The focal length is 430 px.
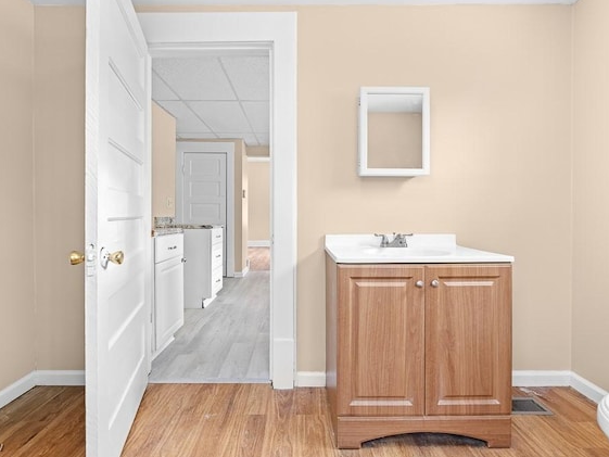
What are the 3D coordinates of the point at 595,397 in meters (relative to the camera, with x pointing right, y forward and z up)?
(1.54, 2.34, -0.90)

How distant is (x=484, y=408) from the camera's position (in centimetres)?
187

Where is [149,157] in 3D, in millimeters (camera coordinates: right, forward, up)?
(-913, 2496, 415)

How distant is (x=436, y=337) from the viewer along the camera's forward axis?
6.08 ft

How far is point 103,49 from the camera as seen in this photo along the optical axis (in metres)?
1.53

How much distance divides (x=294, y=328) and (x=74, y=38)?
2.11 meters

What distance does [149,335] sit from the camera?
2.50 meters

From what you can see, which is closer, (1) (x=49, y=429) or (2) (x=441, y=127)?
(1) (x=49, y=429)

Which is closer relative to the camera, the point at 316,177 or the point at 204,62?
the point at 316,177

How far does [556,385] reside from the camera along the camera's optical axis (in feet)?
8.34

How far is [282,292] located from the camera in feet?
8.18

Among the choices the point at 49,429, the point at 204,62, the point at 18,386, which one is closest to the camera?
the point at 49,429

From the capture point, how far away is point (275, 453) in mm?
1792

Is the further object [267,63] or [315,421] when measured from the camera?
[267,63]

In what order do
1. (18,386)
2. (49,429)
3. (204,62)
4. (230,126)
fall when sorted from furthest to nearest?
(230,126)
(204,62)
(18,386)
(49,429)

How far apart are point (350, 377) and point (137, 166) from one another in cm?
149

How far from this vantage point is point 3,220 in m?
2.19

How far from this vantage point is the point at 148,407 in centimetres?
218

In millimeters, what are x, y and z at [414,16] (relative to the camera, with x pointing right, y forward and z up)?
(632, 2501, 1223)

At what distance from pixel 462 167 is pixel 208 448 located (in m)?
1.98

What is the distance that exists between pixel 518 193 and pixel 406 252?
0.78 meters

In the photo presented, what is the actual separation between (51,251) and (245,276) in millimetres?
4710

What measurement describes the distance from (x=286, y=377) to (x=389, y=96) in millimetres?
1705
